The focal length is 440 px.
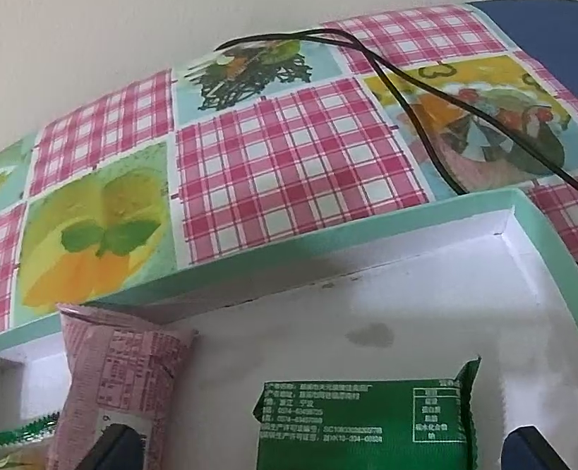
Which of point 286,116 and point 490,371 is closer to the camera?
point 490,371

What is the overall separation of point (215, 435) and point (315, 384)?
54 mm

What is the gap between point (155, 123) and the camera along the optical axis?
28.4cm

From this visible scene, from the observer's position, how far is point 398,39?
0.291 m

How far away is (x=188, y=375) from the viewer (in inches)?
6.90

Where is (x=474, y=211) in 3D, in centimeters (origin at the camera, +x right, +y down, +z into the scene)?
(7.8, -1.2, 17.4)

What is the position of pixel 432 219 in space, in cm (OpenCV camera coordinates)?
(5.9, -0.8, 17.4)

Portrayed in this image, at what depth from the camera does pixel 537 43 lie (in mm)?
276

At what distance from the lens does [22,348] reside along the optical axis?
7.40 inches

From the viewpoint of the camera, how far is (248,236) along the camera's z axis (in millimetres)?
212

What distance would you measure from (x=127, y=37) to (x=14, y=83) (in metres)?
0.107

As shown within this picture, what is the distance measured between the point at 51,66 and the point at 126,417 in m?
0.304

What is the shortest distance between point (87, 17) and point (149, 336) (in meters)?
0.275

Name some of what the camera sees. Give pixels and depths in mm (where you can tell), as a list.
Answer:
- green packet [368,438]: 123 mm
- mint-edged box [557,255]: 149 mm
- black cable [518,138]
- pink packet [121,390]: 141 mm

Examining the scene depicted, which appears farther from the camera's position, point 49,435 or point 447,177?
point 447,177

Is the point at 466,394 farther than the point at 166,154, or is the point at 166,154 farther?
the point at 166,154

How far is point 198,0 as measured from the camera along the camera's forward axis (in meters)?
0.307

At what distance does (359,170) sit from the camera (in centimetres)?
22.1
